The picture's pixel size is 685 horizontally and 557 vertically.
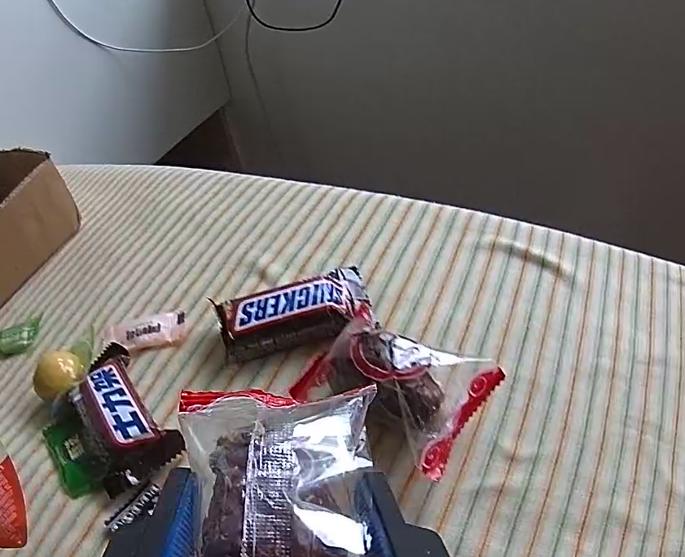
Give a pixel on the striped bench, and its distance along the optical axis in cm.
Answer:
(634, 454), 18.1 cm

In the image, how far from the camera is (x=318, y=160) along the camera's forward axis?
31.79 inches

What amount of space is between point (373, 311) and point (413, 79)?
0.495 meters

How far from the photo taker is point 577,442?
0.189 metres

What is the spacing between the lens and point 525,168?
65.7 cm

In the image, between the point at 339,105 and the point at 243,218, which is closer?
the point at 243,218

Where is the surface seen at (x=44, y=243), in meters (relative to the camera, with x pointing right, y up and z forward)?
(-0.211, 0.032, 0.315)

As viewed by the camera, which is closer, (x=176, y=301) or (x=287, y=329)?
(x=287, y=329)

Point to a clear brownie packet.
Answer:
[276,503]

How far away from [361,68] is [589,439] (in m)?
0.601

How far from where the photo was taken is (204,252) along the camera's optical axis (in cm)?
30.2

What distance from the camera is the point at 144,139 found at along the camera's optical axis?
2.143 ft

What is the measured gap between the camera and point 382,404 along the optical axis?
192 millimetres

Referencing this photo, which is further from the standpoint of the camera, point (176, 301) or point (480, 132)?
point (480, 132)

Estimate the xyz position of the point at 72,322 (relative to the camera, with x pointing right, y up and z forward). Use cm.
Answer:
(-16.2, -2.3, 27.1)

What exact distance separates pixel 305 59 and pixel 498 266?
54.2cm

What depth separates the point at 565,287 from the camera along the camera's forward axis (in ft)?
0.822

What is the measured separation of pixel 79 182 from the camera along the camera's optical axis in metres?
0.404

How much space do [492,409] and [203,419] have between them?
0.135m
